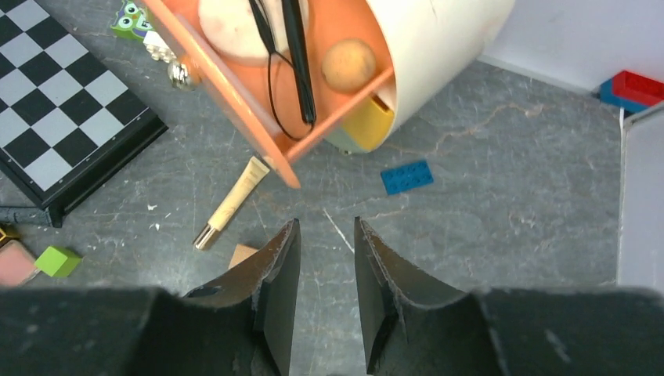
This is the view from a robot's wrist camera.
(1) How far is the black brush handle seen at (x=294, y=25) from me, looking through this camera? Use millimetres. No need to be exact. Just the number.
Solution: 257
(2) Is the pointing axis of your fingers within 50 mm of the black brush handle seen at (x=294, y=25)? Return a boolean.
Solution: true
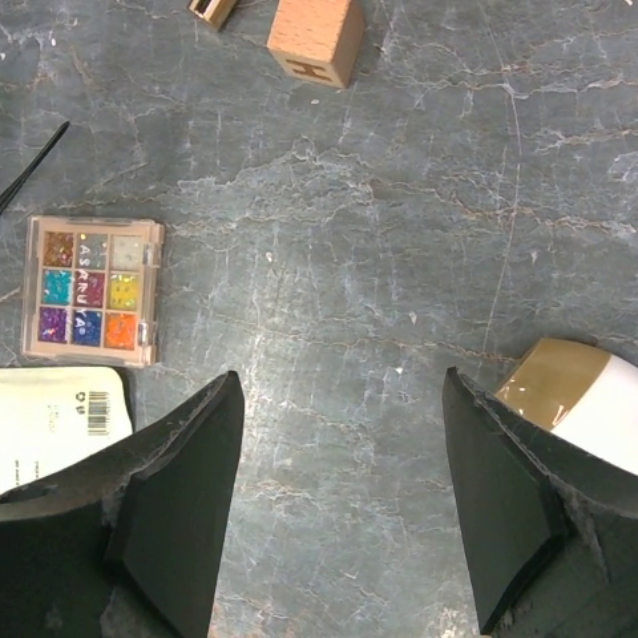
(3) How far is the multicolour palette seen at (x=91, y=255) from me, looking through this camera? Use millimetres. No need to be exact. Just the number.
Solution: 285
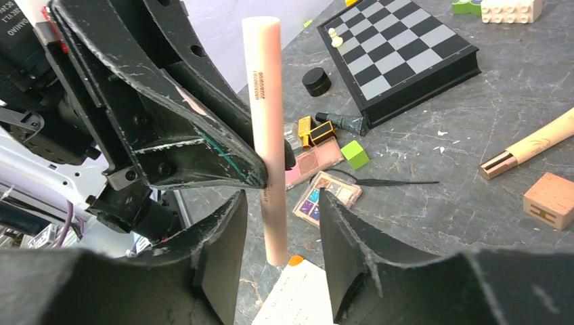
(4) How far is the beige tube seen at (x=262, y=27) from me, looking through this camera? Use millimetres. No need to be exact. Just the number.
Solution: 94
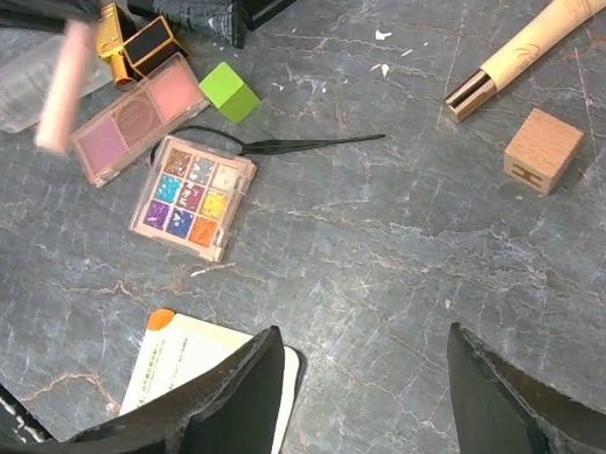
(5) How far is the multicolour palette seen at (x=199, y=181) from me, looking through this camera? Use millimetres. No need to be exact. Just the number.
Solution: 339
